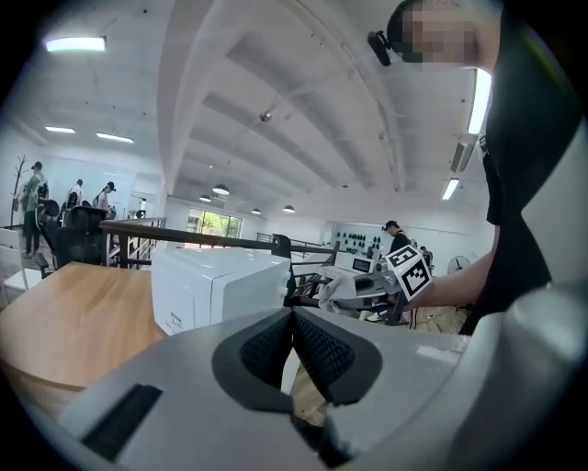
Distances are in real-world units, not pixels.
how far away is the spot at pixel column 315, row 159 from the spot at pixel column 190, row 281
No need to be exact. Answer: Approximately 4.6 m
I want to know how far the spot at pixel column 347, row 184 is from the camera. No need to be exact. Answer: Approximately 5.2 m
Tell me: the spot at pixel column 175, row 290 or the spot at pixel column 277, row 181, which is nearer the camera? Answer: The spot at pixel column 175, row 290
